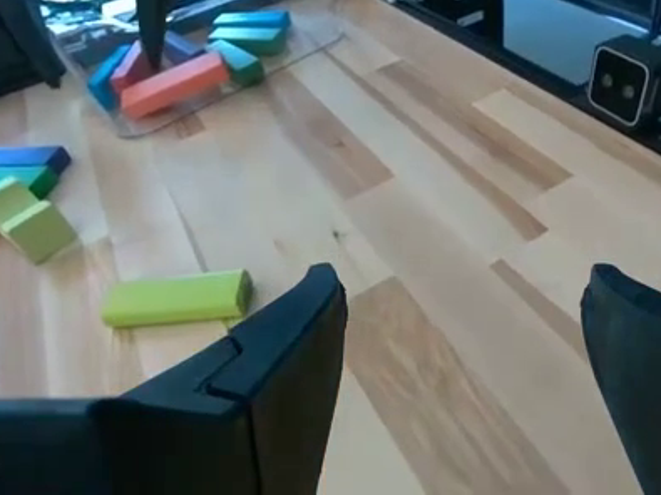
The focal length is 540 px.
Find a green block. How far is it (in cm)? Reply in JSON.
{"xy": [245, 66], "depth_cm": 47.1}
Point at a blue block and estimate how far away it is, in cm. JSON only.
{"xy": [51, 158], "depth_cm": 39.9}
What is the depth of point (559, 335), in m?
0.255
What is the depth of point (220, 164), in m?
0.395
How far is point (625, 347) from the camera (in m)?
0.086
